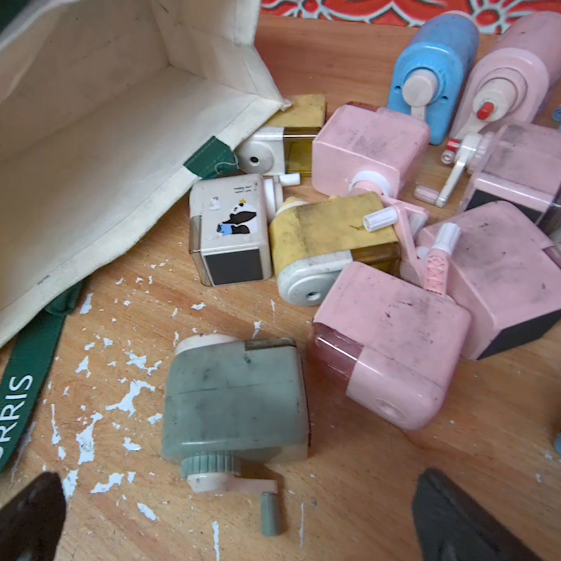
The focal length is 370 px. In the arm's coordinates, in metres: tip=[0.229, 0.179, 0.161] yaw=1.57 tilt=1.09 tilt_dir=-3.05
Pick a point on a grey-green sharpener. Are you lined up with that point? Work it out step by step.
Grey-green sharpener: pixel (235, 393)
Where the gripper would land if it went straight down: (286, 531)
Offset right in the image ≈ -0.020 m
Offset up in the image ≈ 0.057 m
Image right, in the arm's axes = (cos(yaw), sin(yaw)) = (cos(1.57), sin(1.57)) = (0.001, 1.000)
Image up, in the arm's axes = (-sin(yaw), cos(yaw)) = (-1.000, 0.001)
Move = offset right × image right + offset up × image up = -0.020 × (0.001, 1.000) + 0.057 × (-1.000, 0.001) = (-0.057, -0.020) m
Goal = tip + move = (0.229, 0.179) + (-0.057, -0.020) = (0.172, 0.159) m
Length of the move = √((-0.057)² + (-0.020)²) = 0.060 m
Lined up (within 0.02 m)? 0.060 ≥ 0.02, so no
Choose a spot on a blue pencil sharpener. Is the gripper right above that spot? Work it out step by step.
Blue pencil sharpener: pixel (434, 63)
Where the gripper would land if it went straight down: (286, 531)
Offset right in the image ≈ 0.145 m
Offset up in the image ≈ 0.294 m
Image right, in the arm's axes = (cos(yaw), sin(yaw)) = (cos(1.57), sin(1.57)) = (0.001, 1.000)
Image up, in the arm's axes = (-sin(yaw), cos(yaw)) = (-1.000, 0.001)
Move = offset right × image right + offset up × image up = 0.145 × (0.001, 1.000) + 0.294 × (-1.000, 0.001) = (-0.294, 0.145) m
Goal = tip + move = (0.229, 0.179) + (-0.294, 0.145) = (-0.065, 0.324) m
Length of the move = √((-0.294)² + 0.145²) = 0.328 m
Lined up (within 0.02 m)? 0.328 ≥ 0.02, so no
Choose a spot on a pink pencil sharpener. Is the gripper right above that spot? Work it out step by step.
Pink pencil sharpener: pixel (387, 336)
Where the gripper would land if it went straight down: (286, 531)
Offset right in the image ≈ 0.067 m
Offset up in the image ≈ 0.084 m
Image right, in the arm's axes = (cos(yaw), sin(yaw)) = (cos(1.57), sin(1.57)) = (0.001, 1.000)
Image up, in the arm's axes = (-sin(yaw), cos(yaw)) = (-1.000, 0.001)
Move = offset right × image right + offset up × image up = 0.067 × (0.001, 1.000) + 0.084 × (-1.000, 0.001) = (-0.084, 0.067) m
Goal = tip + move = (0.229, 0.179) + (-0.084, 0.067) = (0.145, 0.246) m
Length of the move = √((-0.084)² + 0.067²) = 0.107 m
Lined up (within 0.02 m)? 0.107 ≥ 0.02, so no
